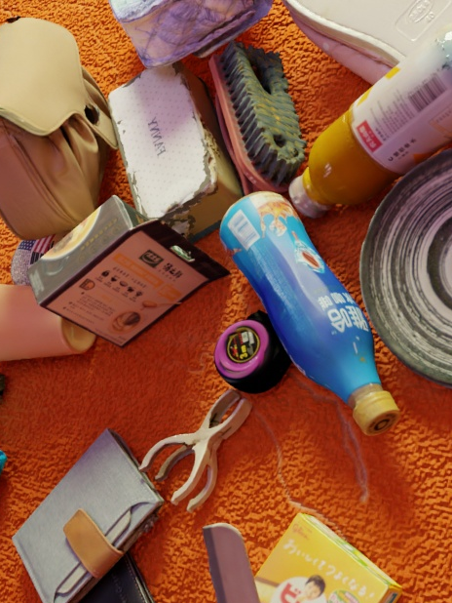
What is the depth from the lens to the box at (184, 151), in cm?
81.3
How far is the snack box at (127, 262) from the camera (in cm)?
75.1
